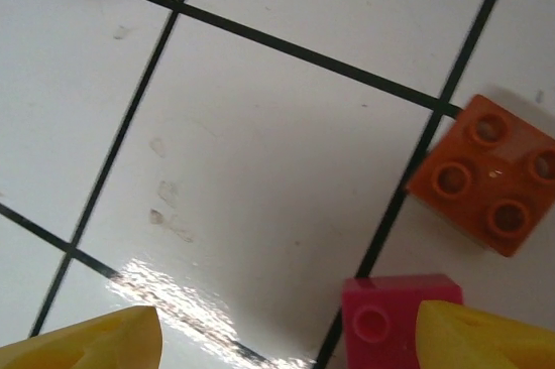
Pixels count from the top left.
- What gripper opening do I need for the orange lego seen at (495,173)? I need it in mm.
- 31 mm
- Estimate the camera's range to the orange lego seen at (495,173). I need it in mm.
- 103 mm
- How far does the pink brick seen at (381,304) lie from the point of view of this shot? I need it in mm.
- 105 mm
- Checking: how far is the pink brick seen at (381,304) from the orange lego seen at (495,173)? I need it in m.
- 0.045 m
